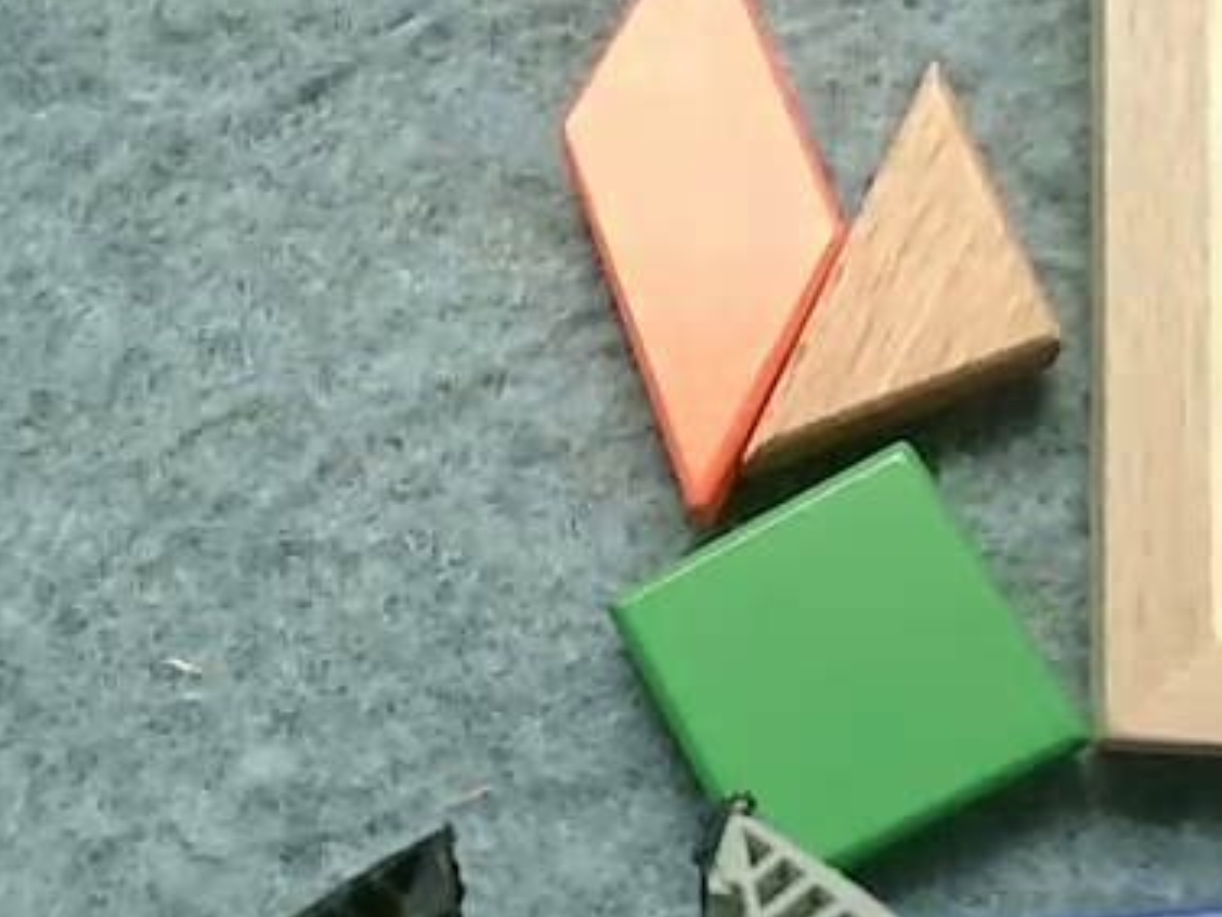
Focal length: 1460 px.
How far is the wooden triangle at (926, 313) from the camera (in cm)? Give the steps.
True size ≈ 2.3 cm
Edge pixels: (833, 269), (1038, 367)
Size in the image = √((1038 − 833)² + (367 − 269)²) = 227 px
Depth = focal length × true size ÷ size in the image = 1460 × 2.3 ÷ 227 = 14.8 cm
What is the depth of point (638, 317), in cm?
15.8
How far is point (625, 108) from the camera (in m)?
0.163
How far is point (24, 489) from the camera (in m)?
0.181
